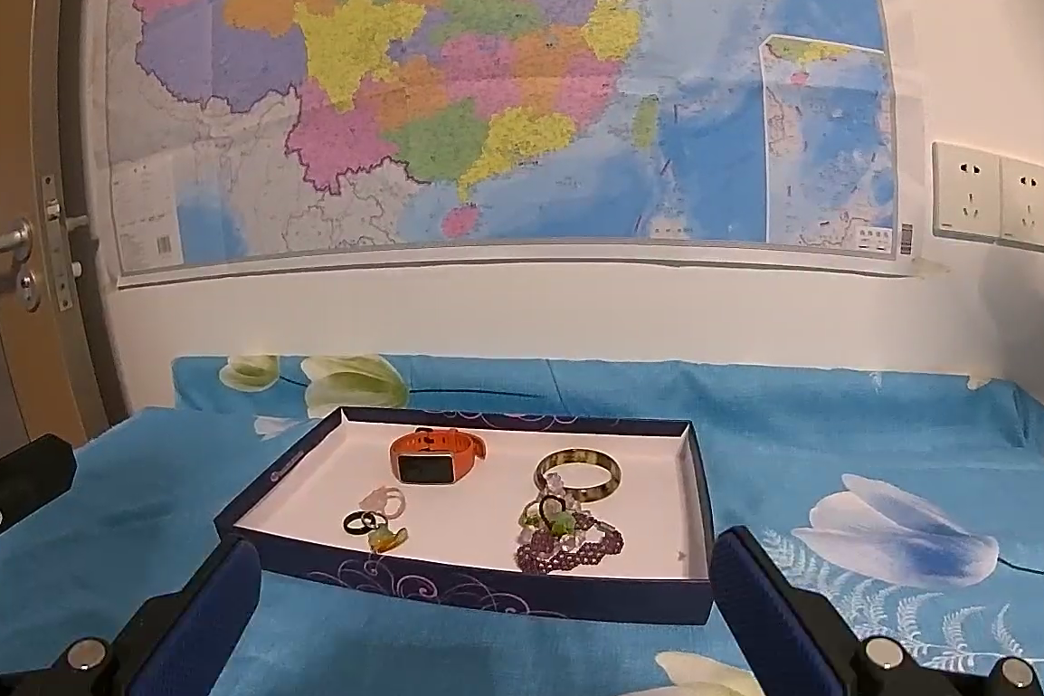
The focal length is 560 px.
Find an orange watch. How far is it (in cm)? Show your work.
Position in the image: (450, 458)
Edge pixels: (390, 456), (483, 456)
Apparent size = 483 - 390 = 93 px
Real size ≈ 7.2 cm
Distance from the camera = focal length × real size / apparent size = 560 × 7.2 / 93 = 43.4 cm
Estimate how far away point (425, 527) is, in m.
0.36
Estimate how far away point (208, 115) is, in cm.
52.4
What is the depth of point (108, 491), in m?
0.40
